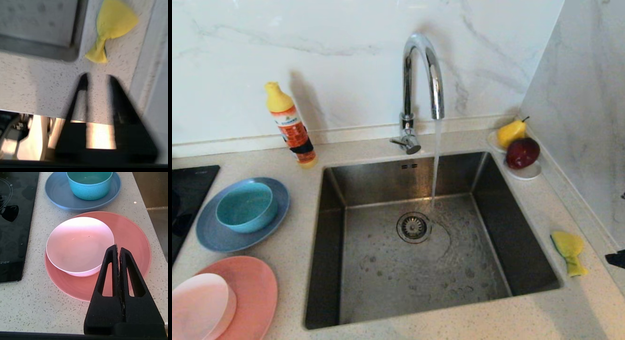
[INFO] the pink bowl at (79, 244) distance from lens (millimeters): 330
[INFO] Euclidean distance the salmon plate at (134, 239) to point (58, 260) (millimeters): 162
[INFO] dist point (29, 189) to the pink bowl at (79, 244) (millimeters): 254
